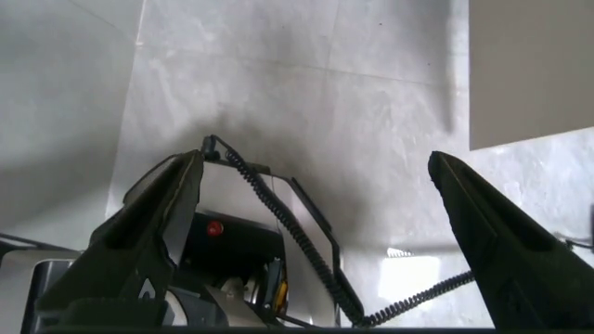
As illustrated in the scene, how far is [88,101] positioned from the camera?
0.799 metres

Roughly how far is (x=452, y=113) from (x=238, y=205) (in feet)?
1.794

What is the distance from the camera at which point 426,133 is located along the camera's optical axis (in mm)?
735

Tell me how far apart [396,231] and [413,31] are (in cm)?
49.9

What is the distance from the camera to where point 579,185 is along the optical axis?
0.663 m

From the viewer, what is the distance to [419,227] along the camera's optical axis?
2.403 ft

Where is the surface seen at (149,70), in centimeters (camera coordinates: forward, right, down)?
(89.6, -42.9, -27.9)

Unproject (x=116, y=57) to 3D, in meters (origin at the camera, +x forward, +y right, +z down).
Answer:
(0.850, -0.501, -0.299)

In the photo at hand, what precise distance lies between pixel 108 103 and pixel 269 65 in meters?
0.474

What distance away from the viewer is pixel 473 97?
0.563 metres

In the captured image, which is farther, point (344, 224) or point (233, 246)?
point (344, 224)

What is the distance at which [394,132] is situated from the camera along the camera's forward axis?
0.750 meters

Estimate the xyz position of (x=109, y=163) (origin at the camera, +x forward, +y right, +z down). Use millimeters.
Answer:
(904, -556, -2)

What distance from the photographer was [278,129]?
0.809m

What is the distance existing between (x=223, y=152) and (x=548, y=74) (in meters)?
0.533

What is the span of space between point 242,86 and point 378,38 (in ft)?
1.232

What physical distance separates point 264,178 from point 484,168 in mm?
522

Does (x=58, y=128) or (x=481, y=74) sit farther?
(x=58, y=128)

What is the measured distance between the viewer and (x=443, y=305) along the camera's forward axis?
2.366 ft

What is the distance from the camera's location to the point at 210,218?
56.3 centimetres
